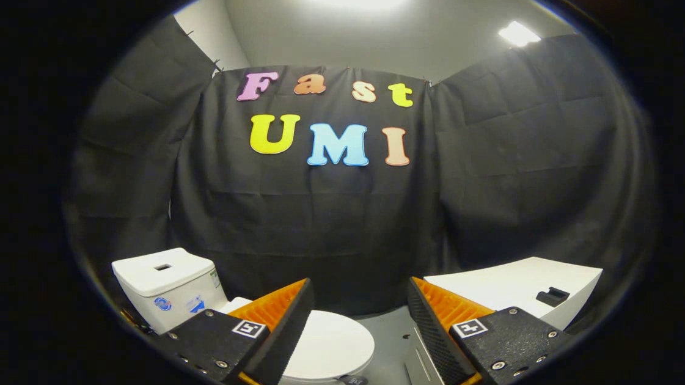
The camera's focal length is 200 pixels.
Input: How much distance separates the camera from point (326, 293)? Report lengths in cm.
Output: About 107.1 centimeters.
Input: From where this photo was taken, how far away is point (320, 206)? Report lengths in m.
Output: About 1.159 meters.
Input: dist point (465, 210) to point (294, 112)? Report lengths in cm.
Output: About 131.9 centimeters.
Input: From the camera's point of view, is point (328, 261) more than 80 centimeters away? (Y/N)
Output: Y.
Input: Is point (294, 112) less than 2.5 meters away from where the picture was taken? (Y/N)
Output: Y.
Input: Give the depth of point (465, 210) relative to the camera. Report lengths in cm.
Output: About 95.0 centimeters.
